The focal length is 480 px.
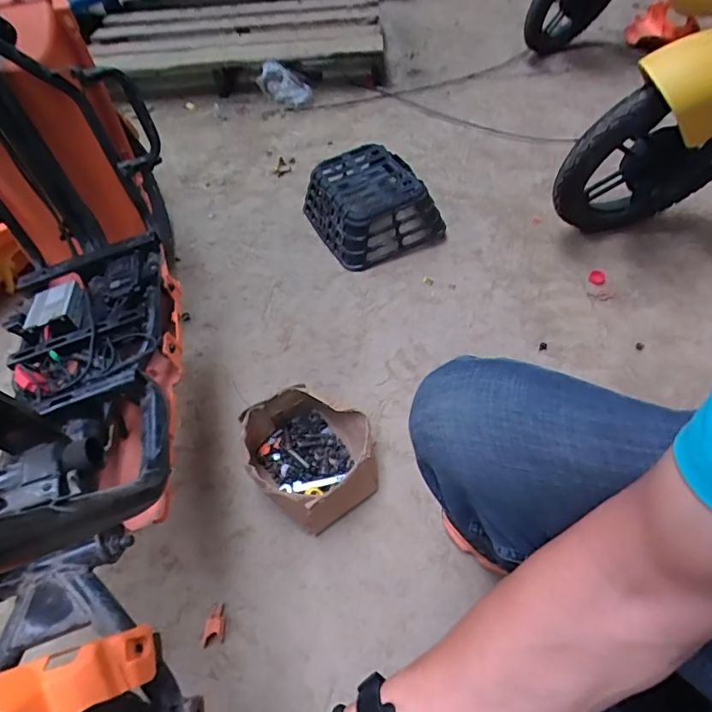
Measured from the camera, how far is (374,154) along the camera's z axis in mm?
1171

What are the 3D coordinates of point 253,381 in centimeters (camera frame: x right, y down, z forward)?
(-19.6, 4.8, 92.6)

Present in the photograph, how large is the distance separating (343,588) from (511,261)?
2.569 feet

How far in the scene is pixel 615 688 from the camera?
286 millimetres

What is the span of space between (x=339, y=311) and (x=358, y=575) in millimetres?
523

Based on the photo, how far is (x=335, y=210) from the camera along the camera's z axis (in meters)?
1.067

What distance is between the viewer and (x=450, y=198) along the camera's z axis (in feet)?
4.092

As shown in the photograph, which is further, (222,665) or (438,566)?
(438,566)

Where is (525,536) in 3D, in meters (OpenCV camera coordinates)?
(0.118, 0.125, 0.335)

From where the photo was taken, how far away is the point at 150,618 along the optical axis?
0.655m

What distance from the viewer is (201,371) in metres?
0.931

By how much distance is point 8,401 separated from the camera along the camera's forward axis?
0.449m

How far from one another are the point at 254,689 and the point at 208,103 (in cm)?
173.4

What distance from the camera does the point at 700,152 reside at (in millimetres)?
876

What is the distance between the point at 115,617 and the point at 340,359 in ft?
1.904

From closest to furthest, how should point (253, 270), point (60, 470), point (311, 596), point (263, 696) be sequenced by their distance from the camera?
point (60, 470), point (263, 696), point (311, 596), point (253, 270)

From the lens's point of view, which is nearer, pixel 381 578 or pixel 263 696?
pixel 263 696

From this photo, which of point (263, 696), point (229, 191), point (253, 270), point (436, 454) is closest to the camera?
point (436, 454)

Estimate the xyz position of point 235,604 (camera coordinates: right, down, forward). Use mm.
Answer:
(-165, 341, 663)

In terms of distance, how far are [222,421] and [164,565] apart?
248mm

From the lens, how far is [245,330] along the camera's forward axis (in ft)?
3.278

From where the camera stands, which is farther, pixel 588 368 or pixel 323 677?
pixel 588 368

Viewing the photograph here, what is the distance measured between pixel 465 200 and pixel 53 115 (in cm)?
89.8
